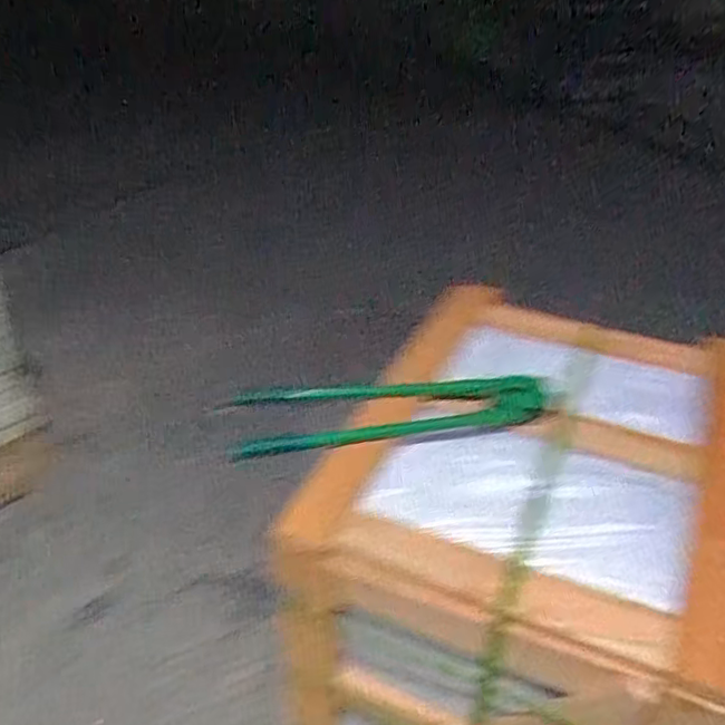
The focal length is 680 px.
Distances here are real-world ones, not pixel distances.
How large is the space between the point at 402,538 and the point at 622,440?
0.43 m

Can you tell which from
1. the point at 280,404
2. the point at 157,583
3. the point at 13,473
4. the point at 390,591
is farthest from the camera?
the point at 13,473

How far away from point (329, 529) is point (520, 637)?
0.919ft

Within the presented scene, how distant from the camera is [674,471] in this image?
3.448ft

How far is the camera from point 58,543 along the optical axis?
73.58 inches

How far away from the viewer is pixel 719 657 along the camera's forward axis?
2.624 feet

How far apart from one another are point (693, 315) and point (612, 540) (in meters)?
0.58

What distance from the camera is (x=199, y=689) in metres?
1.48

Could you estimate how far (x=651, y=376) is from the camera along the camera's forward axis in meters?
1.26

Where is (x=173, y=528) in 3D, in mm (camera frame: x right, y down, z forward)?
(-511, 448, 1830)

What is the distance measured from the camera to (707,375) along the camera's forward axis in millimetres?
1265

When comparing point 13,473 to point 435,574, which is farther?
point 13,473

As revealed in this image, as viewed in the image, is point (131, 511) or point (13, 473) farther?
point (13, 473)

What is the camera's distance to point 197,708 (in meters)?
1.46

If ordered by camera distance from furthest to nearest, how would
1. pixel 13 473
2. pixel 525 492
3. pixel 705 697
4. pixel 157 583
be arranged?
pixel 13 473
pixel 157 583
pixel 525 492
pixel 705 697

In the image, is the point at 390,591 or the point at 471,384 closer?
the point at 390,591

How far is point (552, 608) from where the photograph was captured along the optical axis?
0.84 meters

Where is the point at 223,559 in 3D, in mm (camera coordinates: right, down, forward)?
(-376, 534, 1836)

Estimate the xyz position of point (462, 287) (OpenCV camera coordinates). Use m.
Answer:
(0.210, -0.158, 1.424)

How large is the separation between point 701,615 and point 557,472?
0.27 metres

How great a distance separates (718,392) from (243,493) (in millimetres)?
1200

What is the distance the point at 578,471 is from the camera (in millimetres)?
1042

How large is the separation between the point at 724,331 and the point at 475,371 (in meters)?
0.49
